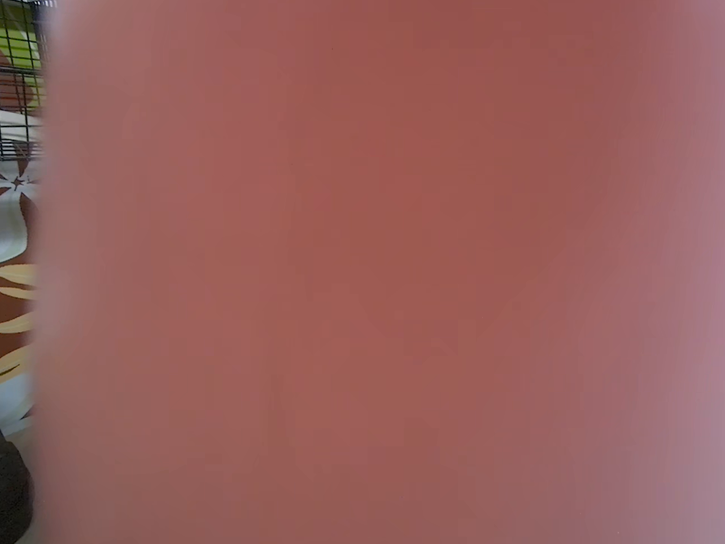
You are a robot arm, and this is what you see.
Work out how far the surface at (27, 310) is from the camera's viewpoint. Give it in cm.

Around 38.3 centimeters.

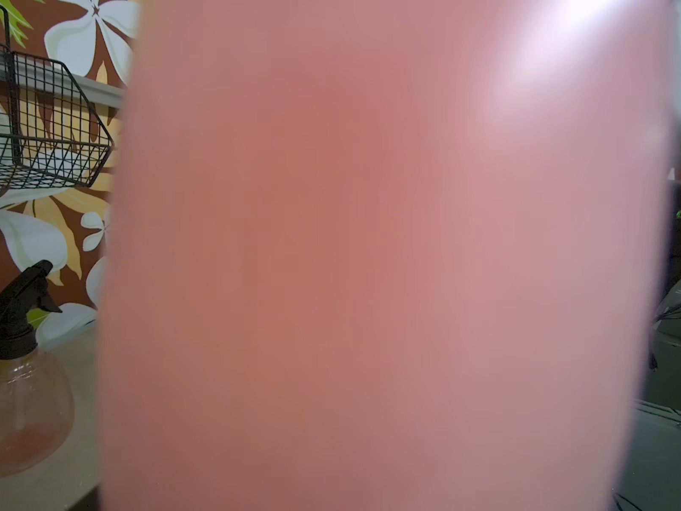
Work out how far the surface at (10, 417) is from the camera's viewpoint. Give it in cm.

Around 27.0 centimeters.

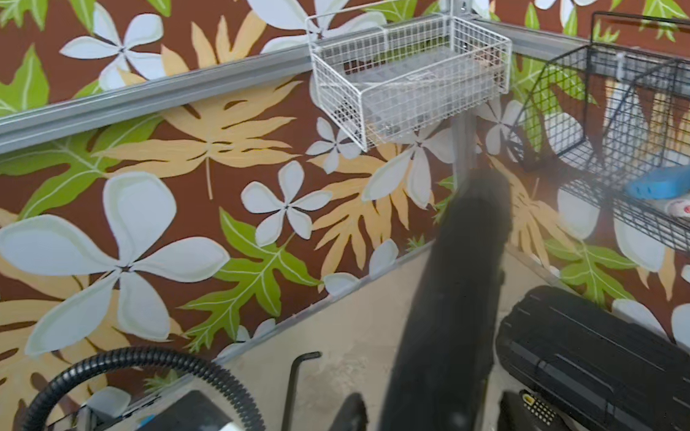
Work out how far the surface at (597, 40) is from the camera's viewpoint. Give it in cm.

Around 46.5 centimeters.

